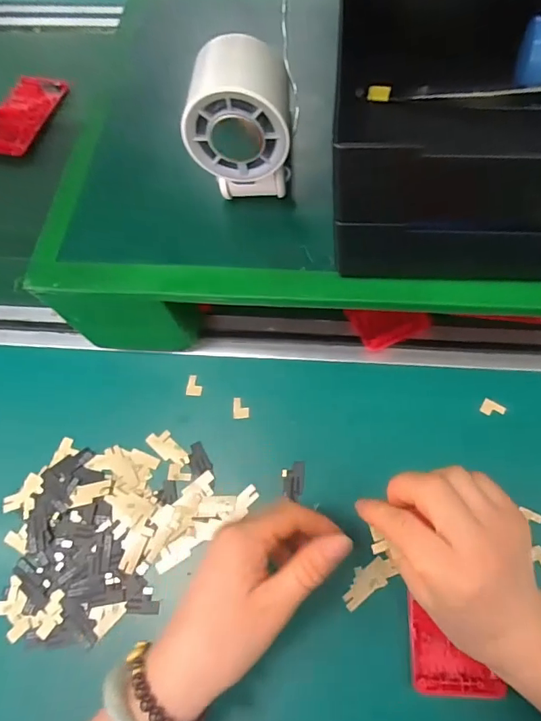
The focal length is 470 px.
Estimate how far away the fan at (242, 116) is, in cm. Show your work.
Endpoints: (232, 33), (232, 199)
Real size ≈ 10.6 cm
Size in the image = 199 - 33 = 166 px
Distance from the camera = focal length · real size / size in the image = 470 · 10.6 / 166 = 30.0 cm
